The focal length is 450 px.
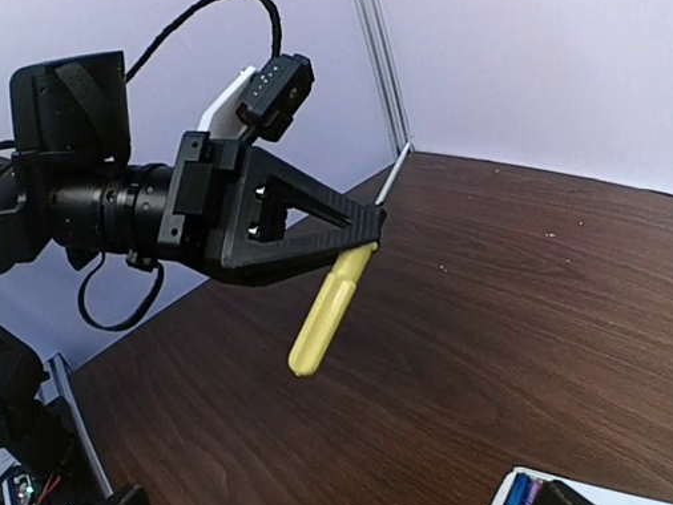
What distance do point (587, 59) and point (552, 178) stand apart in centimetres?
18.8

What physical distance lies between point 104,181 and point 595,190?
0.60 metres

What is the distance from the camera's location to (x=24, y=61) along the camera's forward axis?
43.6 centimetres

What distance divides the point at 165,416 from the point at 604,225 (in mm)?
541

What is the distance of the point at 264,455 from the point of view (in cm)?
34.2

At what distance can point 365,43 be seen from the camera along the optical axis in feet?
2.58

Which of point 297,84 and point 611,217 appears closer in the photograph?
point 297,84

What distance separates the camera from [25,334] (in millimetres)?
510

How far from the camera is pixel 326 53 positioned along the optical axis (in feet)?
2.42

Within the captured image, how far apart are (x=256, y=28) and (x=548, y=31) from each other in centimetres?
43.8

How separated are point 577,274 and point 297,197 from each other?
1.096ft

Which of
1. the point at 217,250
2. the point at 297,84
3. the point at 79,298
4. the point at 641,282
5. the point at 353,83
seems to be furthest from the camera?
the point at 353,83

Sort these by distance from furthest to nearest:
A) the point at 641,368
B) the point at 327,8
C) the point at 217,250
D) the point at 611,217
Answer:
the point at 327,8, the point at 611,217, the point at 641,368, the point at 217,250

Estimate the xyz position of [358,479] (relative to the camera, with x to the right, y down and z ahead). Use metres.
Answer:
(0.016, 0.166, 0.302)

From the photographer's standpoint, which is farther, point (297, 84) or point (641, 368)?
point (641, 368)

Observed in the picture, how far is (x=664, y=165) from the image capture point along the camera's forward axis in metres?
0.51

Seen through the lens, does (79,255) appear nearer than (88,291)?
Yes

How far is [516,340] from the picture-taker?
37.7cm

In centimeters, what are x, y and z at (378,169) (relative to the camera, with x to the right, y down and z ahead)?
(8.3, -16.5, 88.4)

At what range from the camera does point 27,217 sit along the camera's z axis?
22.4cm

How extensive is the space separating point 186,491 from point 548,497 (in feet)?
1.08

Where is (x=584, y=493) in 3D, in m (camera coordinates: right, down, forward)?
(0.156, 0.149, 0.225)

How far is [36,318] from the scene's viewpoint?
516 mm
